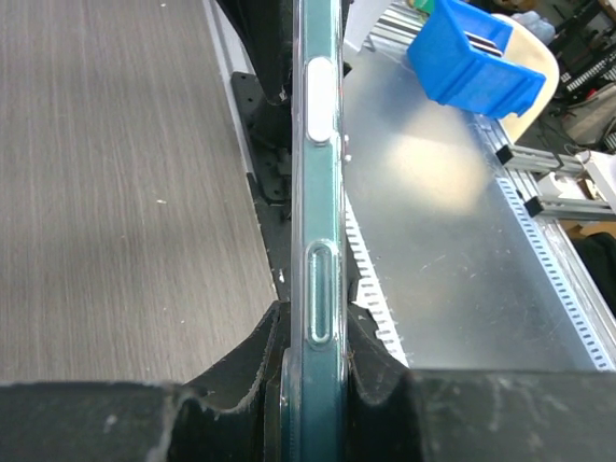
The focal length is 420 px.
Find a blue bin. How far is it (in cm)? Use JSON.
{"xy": [461, 75], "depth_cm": 70.0}
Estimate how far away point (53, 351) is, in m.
0.304
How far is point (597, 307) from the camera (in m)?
0.677
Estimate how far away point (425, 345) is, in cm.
46.9
